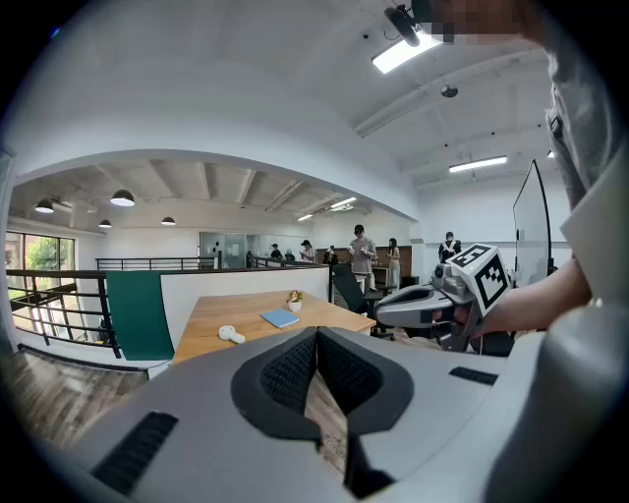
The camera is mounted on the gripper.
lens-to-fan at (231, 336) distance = 1.8 feet
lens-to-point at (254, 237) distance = 21.1 feet
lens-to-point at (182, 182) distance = 12.6 feet
